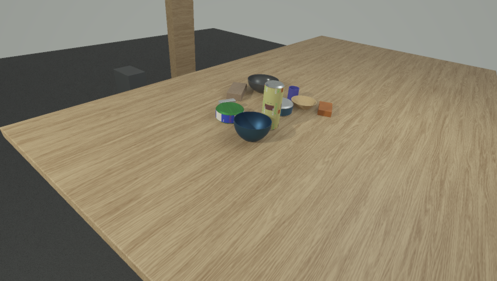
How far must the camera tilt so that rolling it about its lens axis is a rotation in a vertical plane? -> 32 degrees
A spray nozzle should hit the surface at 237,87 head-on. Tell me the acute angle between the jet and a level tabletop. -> 90 degrees
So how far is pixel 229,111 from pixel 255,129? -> 3.7 inches
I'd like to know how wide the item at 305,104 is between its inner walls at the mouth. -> 3.2 inches
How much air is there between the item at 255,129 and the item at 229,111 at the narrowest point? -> 1.3 inches
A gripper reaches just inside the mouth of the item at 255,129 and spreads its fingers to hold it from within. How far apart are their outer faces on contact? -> 3.9 inches
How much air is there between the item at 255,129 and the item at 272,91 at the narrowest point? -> 0.3 inches
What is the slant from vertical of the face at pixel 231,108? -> 90 degrees
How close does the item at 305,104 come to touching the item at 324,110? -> 0.4 inches
